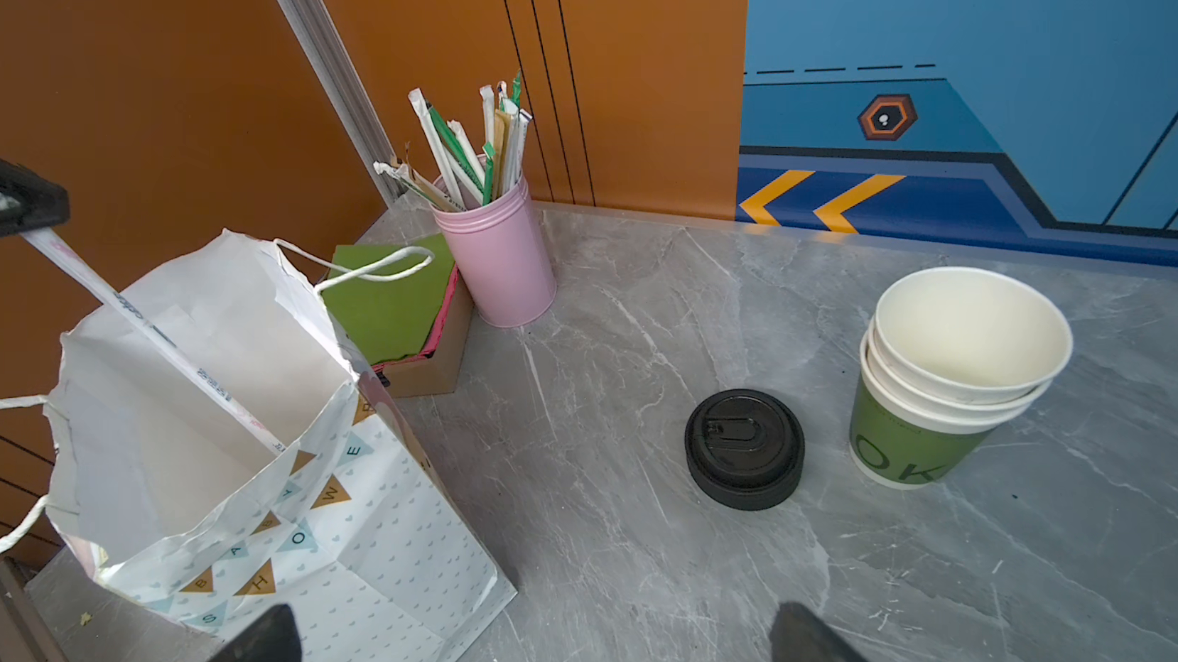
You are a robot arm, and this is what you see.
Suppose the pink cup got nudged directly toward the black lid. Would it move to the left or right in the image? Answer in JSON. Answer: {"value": "right"}
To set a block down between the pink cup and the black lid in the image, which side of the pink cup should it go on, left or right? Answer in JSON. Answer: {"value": "right"}
